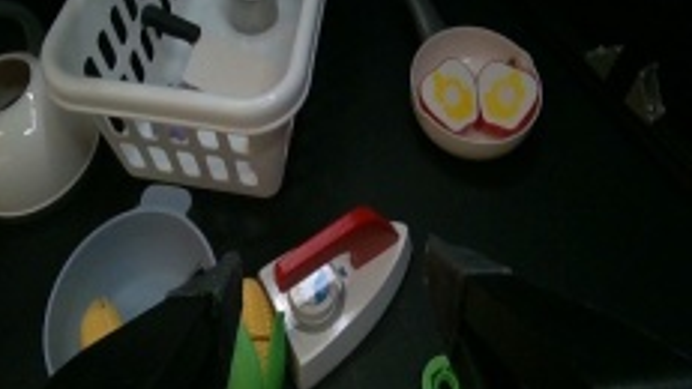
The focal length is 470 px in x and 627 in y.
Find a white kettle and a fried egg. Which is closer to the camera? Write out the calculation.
White kettle: pixel (4, 130), depth: about 38.8 cm
Fried egg: pixel (480, 91), depth: about 43.3 cm
Comparison: 38.8 < 43.3
Closer: white kettle
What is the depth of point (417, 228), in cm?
40.3
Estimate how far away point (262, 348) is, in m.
0.315
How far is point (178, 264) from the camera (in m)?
0.375
